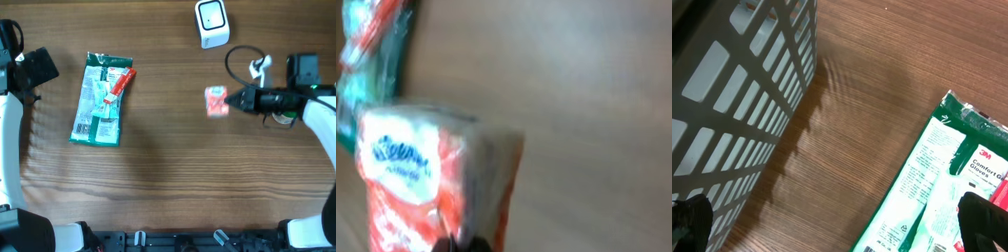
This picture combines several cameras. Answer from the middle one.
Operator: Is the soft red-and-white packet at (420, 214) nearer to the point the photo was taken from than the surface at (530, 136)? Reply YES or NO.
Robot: YES
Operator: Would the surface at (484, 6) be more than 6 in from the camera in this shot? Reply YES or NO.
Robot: YES
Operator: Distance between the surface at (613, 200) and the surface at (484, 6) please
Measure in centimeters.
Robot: ~18.5 cm
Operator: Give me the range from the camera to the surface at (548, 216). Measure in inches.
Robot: Close to 9.8 in.
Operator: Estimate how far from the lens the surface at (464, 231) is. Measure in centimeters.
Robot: Close to 8.9 cm.
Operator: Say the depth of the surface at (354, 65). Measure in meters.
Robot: I'd estimate 0.379 m.
